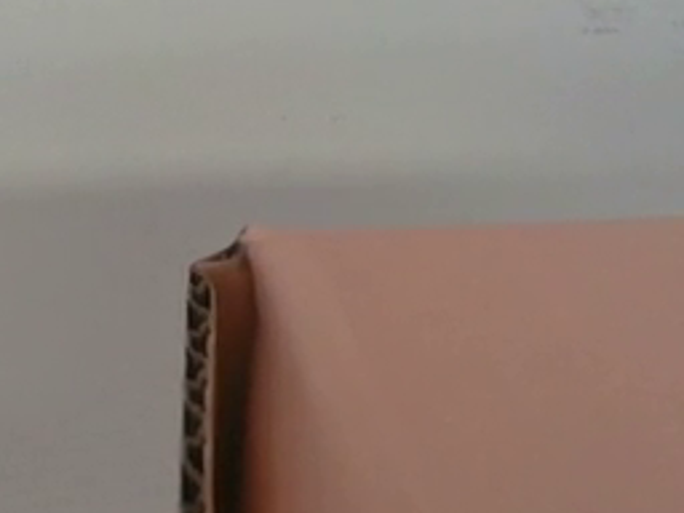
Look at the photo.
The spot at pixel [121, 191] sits 28.1 centimetres from the camera.
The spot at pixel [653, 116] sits 38.7 centimetres from the camera.
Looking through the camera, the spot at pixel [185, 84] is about 31.4 centimetres away.
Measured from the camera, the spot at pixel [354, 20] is 36.0 centimetres away.
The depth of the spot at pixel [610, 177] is 35.8 centimetres.
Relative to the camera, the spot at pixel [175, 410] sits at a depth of 24.6 centimetres.
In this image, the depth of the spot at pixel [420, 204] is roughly 31.9 centimetres.
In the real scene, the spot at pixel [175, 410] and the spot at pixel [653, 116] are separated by 21.9 centimetres, point to point.
